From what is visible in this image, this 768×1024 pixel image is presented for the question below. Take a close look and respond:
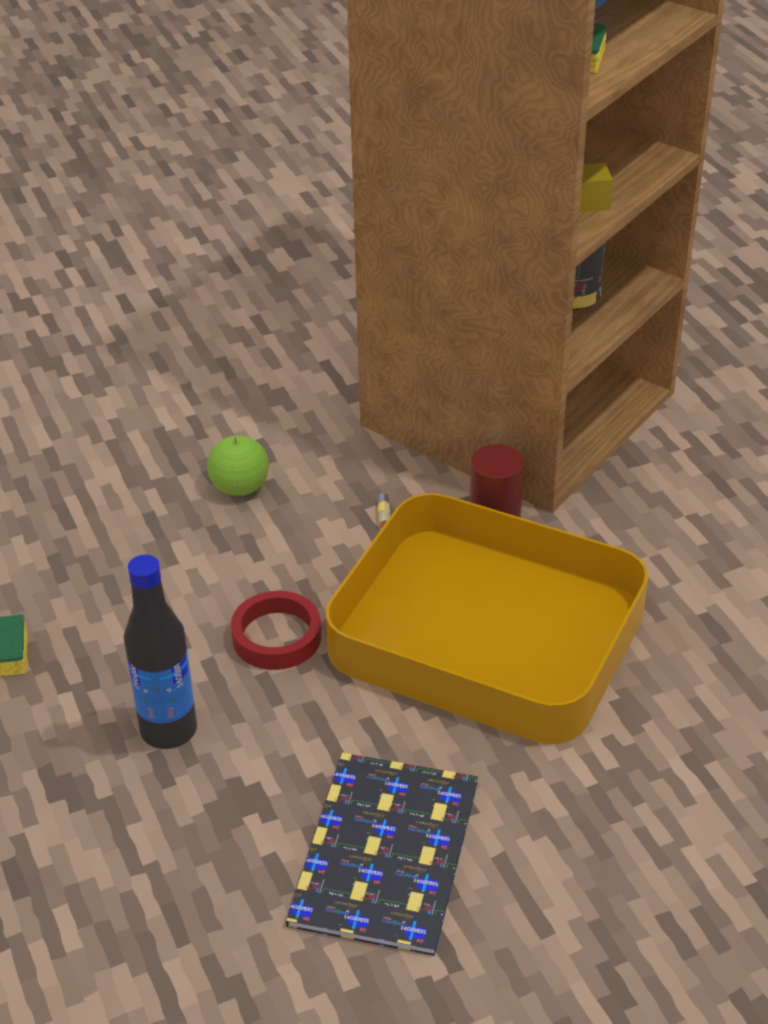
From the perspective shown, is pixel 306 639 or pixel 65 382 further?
pixel 65 382

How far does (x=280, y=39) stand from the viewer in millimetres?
2913

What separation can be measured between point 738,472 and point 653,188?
0.38 metres

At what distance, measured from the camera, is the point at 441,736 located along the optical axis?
5.517ft

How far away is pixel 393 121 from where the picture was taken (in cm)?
175.4

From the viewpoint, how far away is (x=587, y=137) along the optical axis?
1.91 meters

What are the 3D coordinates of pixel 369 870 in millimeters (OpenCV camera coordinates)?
(-14, 340, 1544)

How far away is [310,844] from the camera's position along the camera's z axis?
1581mm

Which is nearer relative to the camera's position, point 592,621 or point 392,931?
point 392,931

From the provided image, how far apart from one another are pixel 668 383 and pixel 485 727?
618mm

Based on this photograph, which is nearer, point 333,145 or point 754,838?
point 754,838

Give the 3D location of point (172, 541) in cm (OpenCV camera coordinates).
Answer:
(-24.8, 3.5, 191.3)

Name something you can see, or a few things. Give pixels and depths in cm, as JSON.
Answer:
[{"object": "book", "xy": [384, 854], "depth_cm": 155.8}, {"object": "battery", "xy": [383, 509], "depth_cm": 192.9}]

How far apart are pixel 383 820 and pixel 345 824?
3.7 centimetres

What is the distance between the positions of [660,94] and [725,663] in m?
0.65

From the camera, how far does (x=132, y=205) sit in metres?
2.49

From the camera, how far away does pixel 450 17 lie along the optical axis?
1.63 meters

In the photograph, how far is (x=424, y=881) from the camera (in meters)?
1.53
